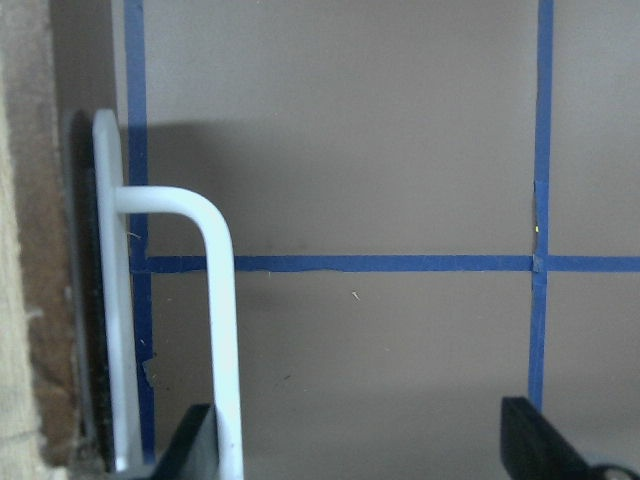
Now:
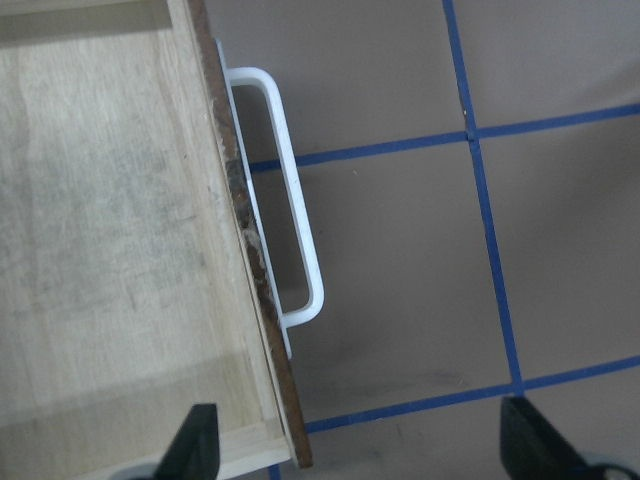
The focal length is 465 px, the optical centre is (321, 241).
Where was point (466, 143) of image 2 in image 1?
[528, 274]
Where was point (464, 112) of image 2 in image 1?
[535, 228]
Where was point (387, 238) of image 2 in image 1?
[385, 399]
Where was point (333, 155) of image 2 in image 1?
[326, 263]
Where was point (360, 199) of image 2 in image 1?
[355, 336]
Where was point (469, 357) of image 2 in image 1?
out of view
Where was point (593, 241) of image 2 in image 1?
out of view
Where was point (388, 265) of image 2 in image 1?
[379, 439]
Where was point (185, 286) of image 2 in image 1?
out of view
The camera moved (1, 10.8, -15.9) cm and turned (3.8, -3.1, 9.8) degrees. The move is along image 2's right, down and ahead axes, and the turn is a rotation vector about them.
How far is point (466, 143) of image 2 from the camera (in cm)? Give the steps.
In image 1: (528, 274)
Lens distortion: small
Corrected for the turn = (528, 274) rotated by (-3.8, 3.1, -9.8) degrees = (565, 267)
Shift in y = 267 - 143 = 124 px
Pixels from centre = 267 - 241 = 26 px
Depth = (focal length * move down - pixels from centre * move ahead) / shift = (465 * 10.8 - 26 * (-15.9)) / 124 = (5022 - (-413.4)) / 124 = 5435.4 / 124 = 43.8 cm
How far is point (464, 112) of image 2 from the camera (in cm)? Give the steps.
In image 1: (535, 228)
Lens distortion: small
Corrected for the turn = (535, 228) rotated by (-3.8, 3.1, -9.8) degrees = (563, 219)
Shift in y = 219 - 112 = 107 px
Pixels from centre = 219 - 241 = -22 px
Depth = (focal length * move down - pixels from centre * move ahead) / shift = (465 * 10.8 - (-22) * (-15.9)) / 107 = (5022 - 349.8) / 107 = 4672.2 / 107 = 43.7 cm
